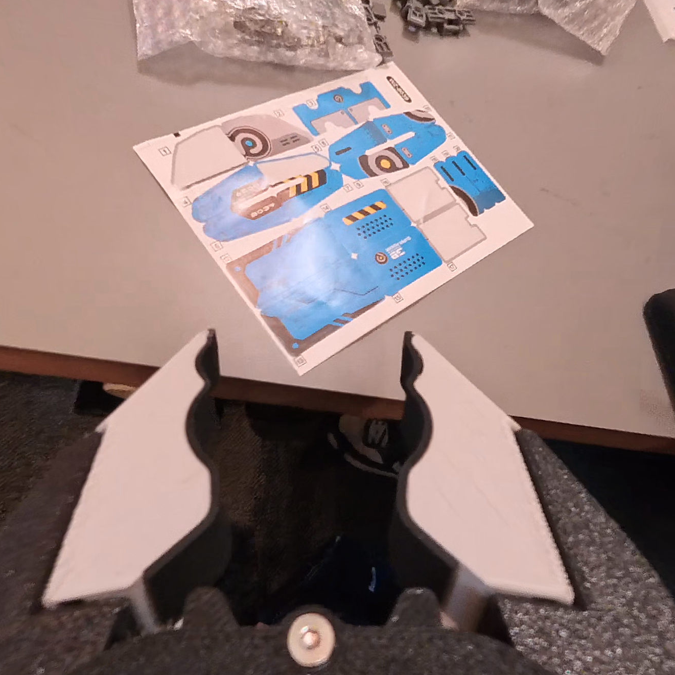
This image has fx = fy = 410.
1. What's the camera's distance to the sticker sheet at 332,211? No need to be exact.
approximately 0.21 m
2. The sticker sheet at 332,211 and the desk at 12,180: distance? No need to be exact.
approximately 0.14 m
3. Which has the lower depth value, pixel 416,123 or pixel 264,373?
pixel 264,373
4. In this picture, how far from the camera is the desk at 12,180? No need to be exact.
approximately 0.17 m
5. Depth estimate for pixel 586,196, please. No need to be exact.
approximately 0.27 m
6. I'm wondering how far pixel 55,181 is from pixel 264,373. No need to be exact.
approximately 0.12 m
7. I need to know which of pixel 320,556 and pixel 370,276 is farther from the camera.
pixel 320,556
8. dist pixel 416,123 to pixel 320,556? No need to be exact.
approximately 0.53 m
